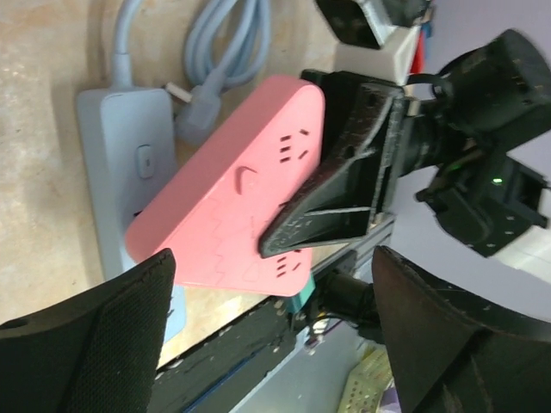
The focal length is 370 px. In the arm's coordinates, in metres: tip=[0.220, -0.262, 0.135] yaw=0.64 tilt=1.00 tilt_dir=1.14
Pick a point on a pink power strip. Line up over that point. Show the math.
Pink power strip: pixel (207, 217)
Spot straight below the gripper: (172, 212)
Offset right in the picture ≈ 0.014 m
Offset up in the picture ≈ -0.005 m
Picture right, in the arm's axes = (cos(yaw), sin(yaw)) = (cos(0.64), sin(0.64)) = (0.802, 0.597)
Picture up, in the arm's axes = (-sin(yaw), cos(yaw)) = (-0.597, 0.802)
Move = offset right · picture right + offset up · picture up = 0.014 · (0.802, 0.597) + (-0.005) · (-0.597, 0.802) = (0.014, 0.004) m
New position = tip + move = (0.220, -0.262) + (0.014, 0.004) = (0.234, -0.258) m
Length of the move = √(0.014² + 0.004²) = 0.015 m
Already lined up (within 0.02 m)? 0.015 < 0.02, so yes
